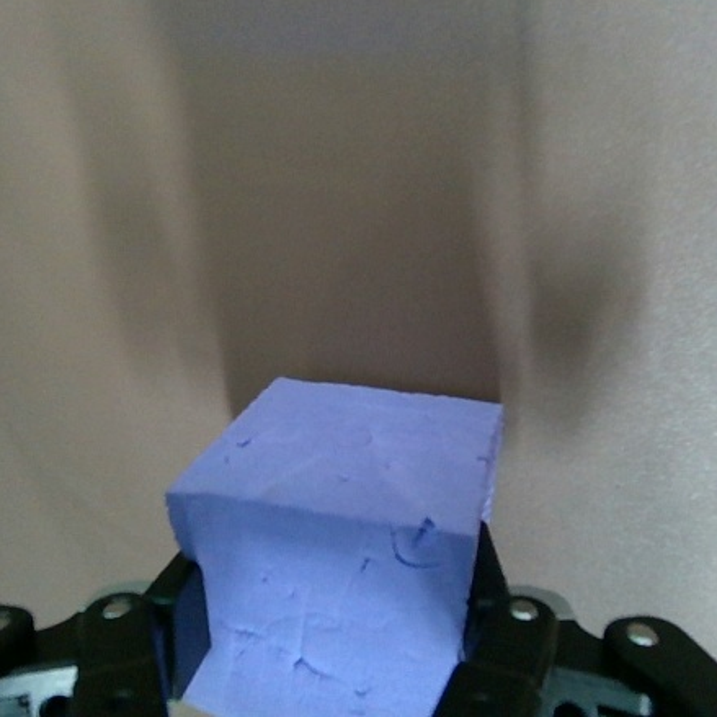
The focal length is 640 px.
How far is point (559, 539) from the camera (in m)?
0.172
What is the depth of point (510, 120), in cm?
14.1
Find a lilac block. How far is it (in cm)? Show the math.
Location: (334, 508)
Endpoints: (177, 538), (470, 573)
Span in the image = √((470 - 177)² + (573 - 538)²) = 295 px
Actual span ≈ 5.9 cm
Distance from the camera = focal length · actual span / span in the image = 640 · 5.9 / 295 = 12.8 cm
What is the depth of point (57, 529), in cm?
23.4
